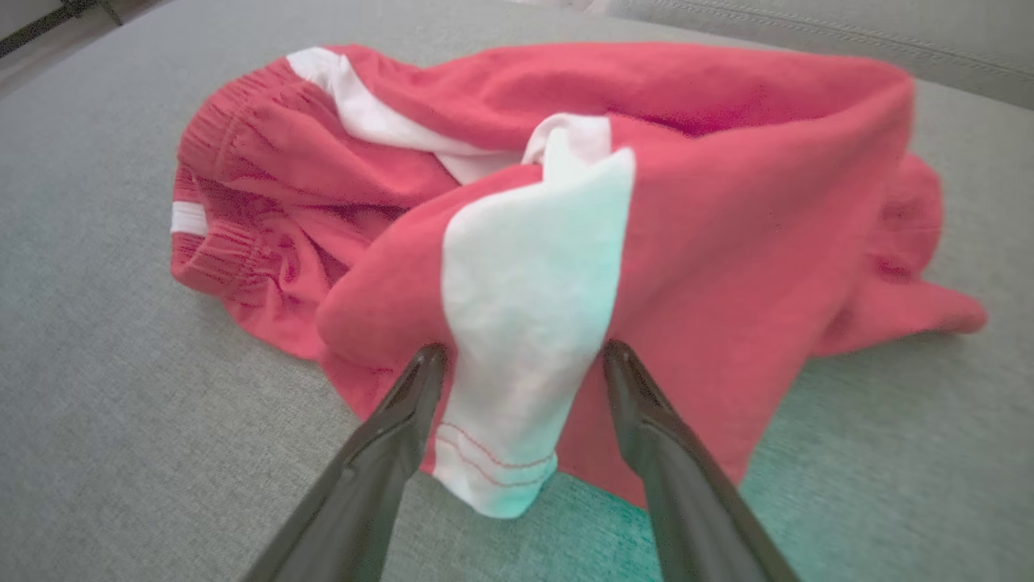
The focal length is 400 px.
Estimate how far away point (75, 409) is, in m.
0.148
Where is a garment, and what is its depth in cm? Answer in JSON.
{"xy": [687, 201], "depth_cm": 8.9}
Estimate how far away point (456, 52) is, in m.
0.236
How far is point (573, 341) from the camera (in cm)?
9.1
